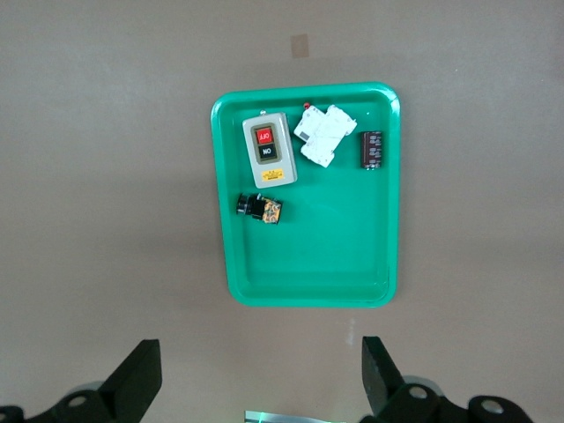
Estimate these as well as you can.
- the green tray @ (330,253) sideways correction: 8.1 centimeters right
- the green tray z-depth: 54.3 centimeters
